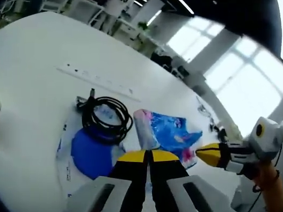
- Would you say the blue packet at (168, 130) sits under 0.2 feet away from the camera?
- No.
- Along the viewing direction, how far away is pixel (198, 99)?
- Pixel (198, 99) sits about 3.8 feet away.
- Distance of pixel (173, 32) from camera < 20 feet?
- Yes.
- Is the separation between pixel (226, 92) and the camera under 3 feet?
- No.
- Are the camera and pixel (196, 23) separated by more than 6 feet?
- Yes.
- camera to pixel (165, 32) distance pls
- Close to 13.0 feet.
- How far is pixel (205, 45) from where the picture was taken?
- The camera is 7.9 feet from pixel (205, 45).
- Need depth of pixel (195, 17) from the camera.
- 9.4 feet.
